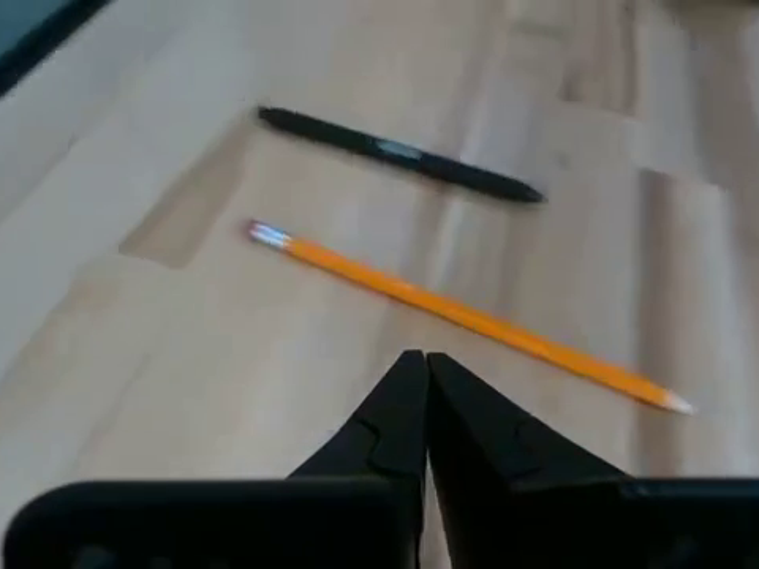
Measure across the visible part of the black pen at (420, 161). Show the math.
True size: about 14.6 cm
Edge pixels: (260, 112), (544, 200)
Apparent size = sqrt((544 - 260)^2 + (200 - 112)^2) = 297 px
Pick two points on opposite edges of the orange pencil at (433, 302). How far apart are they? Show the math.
True size: about 19.2 cm
Edge pixels: (248, 227), (693, 409)
Apparent size = sqrt((693 - 248)^2 + (409 - 227)^2) = 481 px
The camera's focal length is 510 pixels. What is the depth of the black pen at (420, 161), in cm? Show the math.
Depth = focal length * true size / apparent size = 510 * 14.6 / 297 = 25.1 cm
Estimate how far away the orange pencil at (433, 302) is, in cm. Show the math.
Depth = focal length * true size / apparent size = 510 * 19.2 / 481 = 20.4 cm
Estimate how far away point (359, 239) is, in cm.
22.3
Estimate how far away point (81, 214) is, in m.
0.22
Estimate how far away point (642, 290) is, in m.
0.22
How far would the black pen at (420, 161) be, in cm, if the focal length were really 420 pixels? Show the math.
Depth = focal length * true size / apparent size = 420 * 14.6 / 297 = 20.6 cm
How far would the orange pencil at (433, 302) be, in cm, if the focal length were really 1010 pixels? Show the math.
Depth = focal length * true size / apparent size = 1010 * 19.2 / 481 = 40.3 cm
